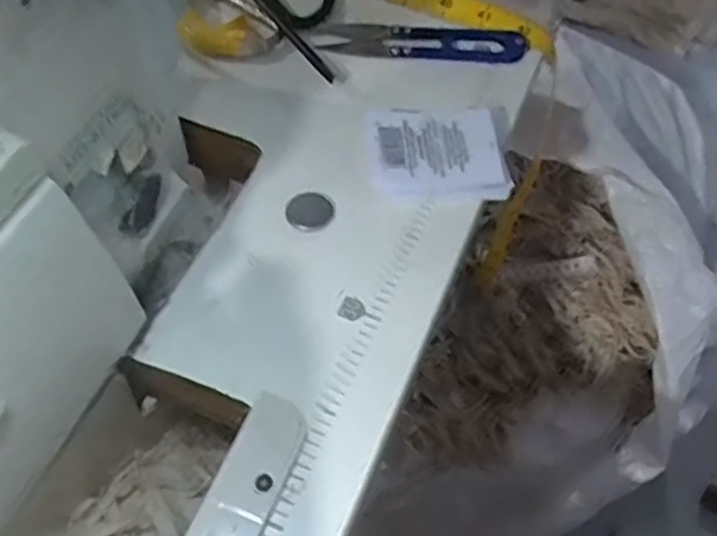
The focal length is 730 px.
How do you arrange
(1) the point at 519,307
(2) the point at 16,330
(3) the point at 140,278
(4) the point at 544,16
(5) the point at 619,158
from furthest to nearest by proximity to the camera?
(1) the point at 519,307
(5) the point at 619,158
(4) the point at 544,16
(3) the point at 140,278
(2) the point at 16,330

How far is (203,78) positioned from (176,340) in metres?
0.17

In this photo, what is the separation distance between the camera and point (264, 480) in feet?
0.91

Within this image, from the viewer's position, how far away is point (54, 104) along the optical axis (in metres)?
0.26

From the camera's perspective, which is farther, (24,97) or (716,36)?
(716,36)

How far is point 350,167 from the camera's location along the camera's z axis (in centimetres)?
36.0

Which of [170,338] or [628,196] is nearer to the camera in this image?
[170,338]

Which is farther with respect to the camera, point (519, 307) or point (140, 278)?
point (519, 307)

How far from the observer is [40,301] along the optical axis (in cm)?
25.1

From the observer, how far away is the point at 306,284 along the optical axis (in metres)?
0.33

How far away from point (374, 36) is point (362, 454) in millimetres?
251

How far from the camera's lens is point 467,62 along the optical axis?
42.4cm

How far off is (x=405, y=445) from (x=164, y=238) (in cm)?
47.7

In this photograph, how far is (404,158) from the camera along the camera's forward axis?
1.171 ft

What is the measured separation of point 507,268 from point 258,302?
42.9cm

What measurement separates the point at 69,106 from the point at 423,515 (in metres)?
0.65

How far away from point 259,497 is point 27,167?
0.14m

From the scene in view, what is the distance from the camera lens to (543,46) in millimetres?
437

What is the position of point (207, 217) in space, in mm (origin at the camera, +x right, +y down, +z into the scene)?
(-73, -24, 354)

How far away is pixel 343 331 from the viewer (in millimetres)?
321

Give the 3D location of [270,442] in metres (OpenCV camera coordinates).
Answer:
(-0.035, 0.069, 0.289)

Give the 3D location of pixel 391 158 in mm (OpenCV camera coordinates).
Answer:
(16, -53, 356)

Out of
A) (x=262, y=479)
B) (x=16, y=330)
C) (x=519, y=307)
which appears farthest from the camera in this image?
(x=519, y=307)
